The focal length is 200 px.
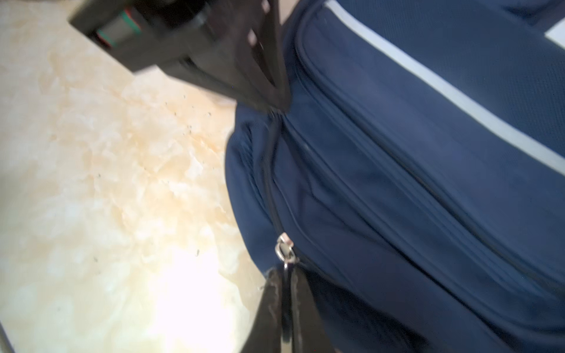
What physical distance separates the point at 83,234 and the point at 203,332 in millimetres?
114

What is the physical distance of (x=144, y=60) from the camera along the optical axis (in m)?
0.096

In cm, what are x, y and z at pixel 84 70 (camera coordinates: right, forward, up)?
(-20.6, 20.5, 10.2)

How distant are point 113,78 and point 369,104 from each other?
244 millimetres

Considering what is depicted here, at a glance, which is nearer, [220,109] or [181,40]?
[181,40]

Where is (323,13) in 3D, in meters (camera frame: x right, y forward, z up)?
(0.033, 0.156, 0.119)

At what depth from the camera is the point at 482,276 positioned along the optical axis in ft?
0.330

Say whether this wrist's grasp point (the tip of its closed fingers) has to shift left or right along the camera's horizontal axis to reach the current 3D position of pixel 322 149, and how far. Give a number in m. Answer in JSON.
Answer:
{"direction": "right", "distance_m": 0.026}

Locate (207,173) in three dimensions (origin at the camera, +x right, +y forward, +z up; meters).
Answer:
(-0.061, 0.163, 0.002)

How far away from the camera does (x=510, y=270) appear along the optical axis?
9.6cm

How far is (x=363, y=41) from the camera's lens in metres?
0.142

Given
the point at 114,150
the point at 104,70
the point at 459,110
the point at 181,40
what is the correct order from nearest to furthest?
the point at 181,40 < the point at 459,110 < the point at 114,150 < the point at 104,70

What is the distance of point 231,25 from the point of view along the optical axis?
80mm

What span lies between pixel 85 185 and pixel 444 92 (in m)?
0.272

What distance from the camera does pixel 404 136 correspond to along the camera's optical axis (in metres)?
0.115

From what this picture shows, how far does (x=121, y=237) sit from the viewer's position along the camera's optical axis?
146 mm

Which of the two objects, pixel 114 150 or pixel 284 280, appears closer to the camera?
pixel 284 280

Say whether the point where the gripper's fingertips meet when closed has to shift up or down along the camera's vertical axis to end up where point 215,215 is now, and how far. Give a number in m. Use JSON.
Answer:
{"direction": "up", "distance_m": 0.022}

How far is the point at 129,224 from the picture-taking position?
15.0 cm

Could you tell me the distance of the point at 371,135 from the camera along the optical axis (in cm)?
11.9

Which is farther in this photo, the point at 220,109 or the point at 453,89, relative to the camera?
the point at 220,109

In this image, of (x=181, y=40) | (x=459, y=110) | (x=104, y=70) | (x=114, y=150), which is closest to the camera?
(x=181, y=40)

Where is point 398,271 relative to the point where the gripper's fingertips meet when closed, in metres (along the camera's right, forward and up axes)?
(0.060, 0.008, 0.004)

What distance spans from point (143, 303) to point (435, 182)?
0.193 metres

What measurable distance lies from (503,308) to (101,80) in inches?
13.57

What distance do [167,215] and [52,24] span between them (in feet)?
0.904

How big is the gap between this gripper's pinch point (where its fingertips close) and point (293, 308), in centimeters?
2.4
